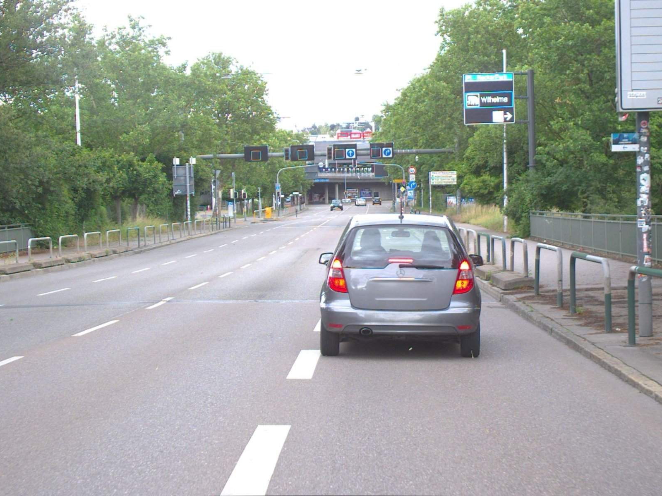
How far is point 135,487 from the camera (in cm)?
797

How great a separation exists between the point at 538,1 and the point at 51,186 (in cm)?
2300

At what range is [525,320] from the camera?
20907 millimetres

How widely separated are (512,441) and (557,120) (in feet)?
201

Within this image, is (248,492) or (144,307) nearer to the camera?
(248,492)

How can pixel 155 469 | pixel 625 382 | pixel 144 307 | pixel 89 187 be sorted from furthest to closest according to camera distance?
pixel 89 187 → pixel 144 307 → pixel 625 382 → pixel 155 469

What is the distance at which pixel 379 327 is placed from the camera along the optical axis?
14.3 metres

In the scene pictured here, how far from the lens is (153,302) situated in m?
25.5

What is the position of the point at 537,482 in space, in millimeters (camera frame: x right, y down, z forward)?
(1192, 1346, 8211)

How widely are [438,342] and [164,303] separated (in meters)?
11.4

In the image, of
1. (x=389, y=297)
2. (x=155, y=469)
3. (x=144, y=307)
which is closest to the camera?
(x=155, y=469)

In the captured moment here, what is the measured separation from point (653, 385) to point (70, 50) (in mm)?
47838

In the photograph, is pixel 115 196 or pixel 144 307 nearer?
pixel 144 307

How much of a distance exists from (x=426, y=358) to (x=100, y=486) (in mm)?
7597

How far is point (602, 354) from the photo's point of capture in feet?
50.8

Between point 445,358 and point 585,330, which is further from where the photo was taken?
point 585,330

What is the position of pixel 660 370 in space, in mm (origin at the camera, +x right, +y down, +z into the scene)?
(3095, 1150, 13363)

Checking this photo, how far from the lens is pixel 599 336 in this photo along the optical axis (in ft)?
55.4

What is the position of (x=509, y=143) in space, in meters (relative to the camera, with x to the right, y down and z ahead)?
(9.21, -5.35, 72.99)

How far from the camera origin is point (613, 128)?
2387 inches

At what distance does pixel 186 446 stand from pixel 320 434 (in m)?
1.03

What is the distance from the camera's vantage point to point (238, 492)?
789 cm

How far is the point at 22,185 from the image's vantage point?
191 ft
